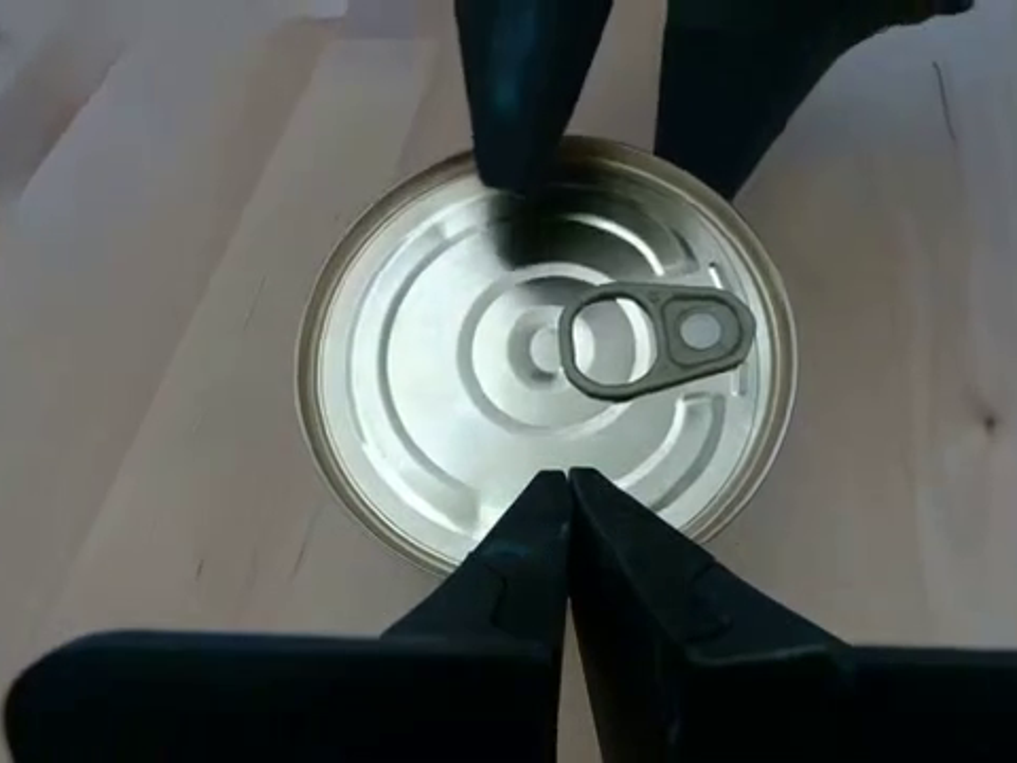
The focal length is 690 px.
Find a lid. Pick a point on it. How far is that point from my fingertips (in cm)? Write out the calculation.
Where the fingertips would meet: pixel (550, 508), depth ≈ 11.0 cm
Lid: pixel (445, 410), depth ≈ 10.9 cm
Forward = object depth - fingertip depth = 10.9 - 11.0 = -0.1 cm
Right of the fingertips ≈ -1.7 cm
Down from the fingertips ≈ -1.6 cm
Total distance = √(forward² + right² + down²) = √((-0.1)² + (-1.7)² + (-1.6)²) = 2.3 cm
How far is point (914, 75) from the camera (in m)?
0.184
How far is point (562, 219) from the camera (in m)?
0.115
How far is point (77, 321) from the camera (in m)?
0.189
